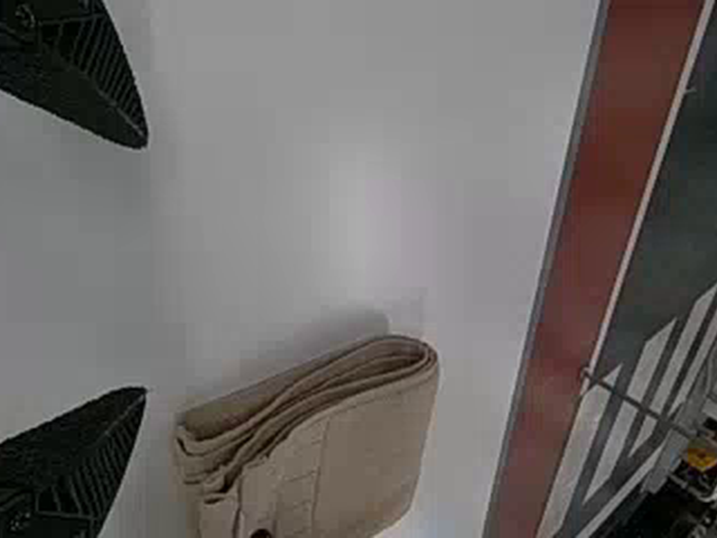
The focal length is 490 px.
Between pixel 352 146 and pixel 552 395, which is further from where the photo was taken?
pixel 552 395

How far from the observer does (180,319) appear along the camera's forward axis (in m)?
0.256

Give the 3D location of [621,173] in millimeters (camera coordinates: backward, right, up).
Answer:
(-2453, 1306, 474)

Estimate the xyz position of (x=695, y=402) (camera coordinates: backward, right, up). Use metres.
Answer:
(-6.356, 4.316, -1.711)

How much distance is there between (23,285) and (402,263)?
0.768ft

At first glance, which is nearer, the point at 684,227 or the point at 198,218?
the point at 198,218

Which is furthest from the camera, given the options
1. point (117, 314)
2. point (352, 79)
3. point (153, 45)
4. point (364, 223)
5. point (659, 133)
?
point (659, 133)

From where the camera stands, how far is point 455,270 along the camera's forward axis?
40.3cm

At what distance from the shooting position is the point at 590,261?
2.667 meters

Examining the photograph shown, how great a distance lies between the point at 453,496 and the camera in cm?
61.3

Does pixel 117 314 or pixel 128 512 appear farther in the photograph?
pixel 128 512

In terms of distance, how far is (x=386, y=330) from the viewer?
0.378m

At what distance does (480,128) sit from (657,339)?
4.666 metres

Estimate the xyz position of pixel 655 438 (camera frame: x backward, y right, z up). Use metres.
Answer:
(-6.034, 3.616, -2.067)

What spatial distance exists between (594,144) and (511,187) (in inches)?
79.81

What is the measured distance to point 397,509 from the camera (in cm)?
41.4

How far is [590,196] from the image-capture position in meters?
2.346

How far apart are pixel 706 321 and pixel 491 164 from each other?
6022mm

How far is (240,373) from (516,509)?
4022 millimetres

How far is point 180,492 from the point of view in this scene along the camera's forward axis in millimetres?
303

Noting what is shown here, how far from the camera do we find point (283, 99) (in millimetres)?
242

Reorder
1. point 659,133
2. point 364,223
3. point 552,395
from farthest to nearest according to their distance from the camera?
1. point 552,395
2. point 659,133
3. point 364,223

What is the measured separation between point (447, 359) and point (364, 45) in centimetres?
29.5
